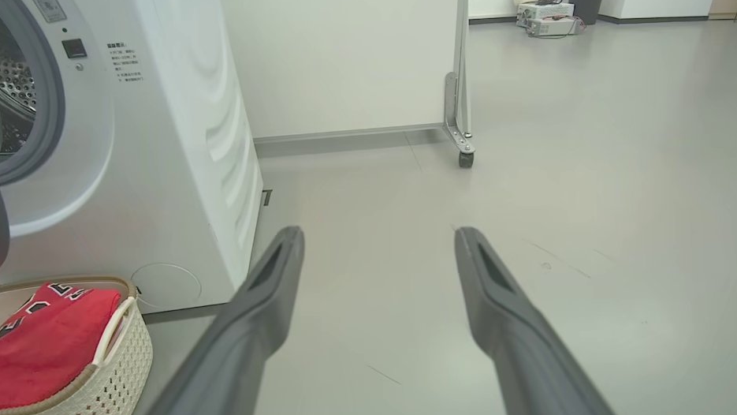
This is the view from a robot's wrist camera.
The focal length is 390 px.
**Question:** If I'm looking through this camera, how far away is the basket seen at column 96, row 401? Round it.
**Answer:** Estimated at 46 centimetres.

**Question:** Distance of the clothes seen at column 42, row 349 from the lens? Round it.
**Answer:** 46 centimetres from the camera.

**Question:** what's the real distance the washing machine seen at column 175, row 116 to the clothes seen at column 42, row 349
Round it.
**Answer:** About 34 centimetres.

**Question:** For this image, determine the depth of the washing machine seen at column 175, row 116. Round it.
**Answer:** Roughly 50 centimetres from the viewpoint.

**Question:** For the log: distance between the basket seen at column 96, row 401 and the spot at column 657, row 179? Round it.
**Answer:** That's roughly 115 centimetres.

**Question:** Camera-wise, the spot at column 267, row 131 or the spot at column 35, row 117, which is closer?
**Answer:** The spot at column 35, row 117 is nearer.

**Question:** What distance separates the spot at column 635, row 274 from the spot at column 35, row 117? Round it.
**Answer:** approx 93 centimetres

**Question:** Is the spot at column 635, row 274 further away from the camera than the spot at column 221, row 72? True or false?
**Answer:** false

